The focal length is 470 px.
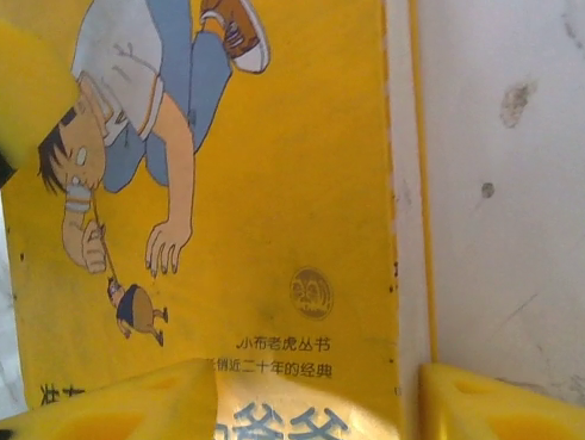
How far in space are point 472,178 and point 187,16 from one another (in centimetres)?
6.6

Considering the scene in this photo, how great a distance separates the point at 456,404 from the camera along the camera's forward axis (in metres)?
0.072

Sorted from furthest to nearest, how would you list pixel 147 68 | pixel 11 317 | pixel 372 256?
pixel 11 317 > pixel 147 68 > pixel 372 256

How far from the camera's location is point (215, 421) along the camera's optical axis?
0.310 feet

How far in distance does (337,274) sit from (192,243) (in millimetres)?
36

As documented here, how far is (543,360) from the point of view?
82mm

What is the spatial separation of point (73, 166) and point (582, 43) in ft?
0.387

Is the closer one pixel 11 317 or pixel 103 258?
pixel 103 258

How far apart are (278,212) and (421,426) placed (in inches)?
1.89

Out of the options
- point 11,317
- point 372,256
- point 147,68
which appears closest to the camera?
point 372,256

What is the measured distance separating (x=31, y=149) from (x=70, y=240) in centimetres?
4.1

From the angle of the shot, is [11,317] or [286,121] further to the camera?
[11,317]

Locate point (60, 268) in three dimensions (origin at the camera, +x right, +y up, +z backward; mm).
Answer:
(-65, -14, -134)

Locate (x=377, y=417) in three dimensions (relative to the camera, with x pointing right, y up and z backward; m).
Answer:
(0.015, -0.035, -0.084)

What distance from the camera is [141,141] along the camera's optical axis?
10.9cm

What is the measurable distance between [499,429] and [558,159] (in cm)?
4.5

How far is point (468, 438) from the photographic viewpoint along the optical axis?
0.207 feet

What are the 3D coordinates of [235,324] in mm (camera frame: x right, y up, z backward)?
(-12, -22, -99)

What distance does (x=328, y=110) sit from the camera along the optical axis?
3.24 inches

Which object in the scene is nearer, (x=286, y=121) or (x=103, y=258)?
(x=286, y=121)

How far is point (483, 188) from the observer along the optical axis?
0.275 ft

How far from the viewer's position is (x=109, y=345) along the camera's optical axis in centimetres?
12.5

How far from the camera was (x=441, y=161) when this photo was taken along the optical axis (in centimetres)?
8.7
